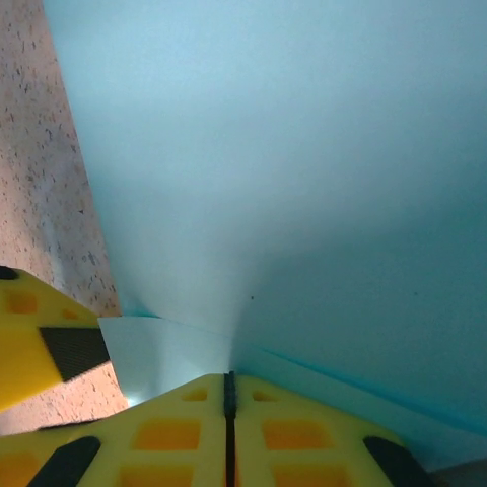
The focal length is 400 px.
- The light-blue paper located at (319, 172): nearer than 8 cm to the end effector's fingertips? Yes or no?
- yes
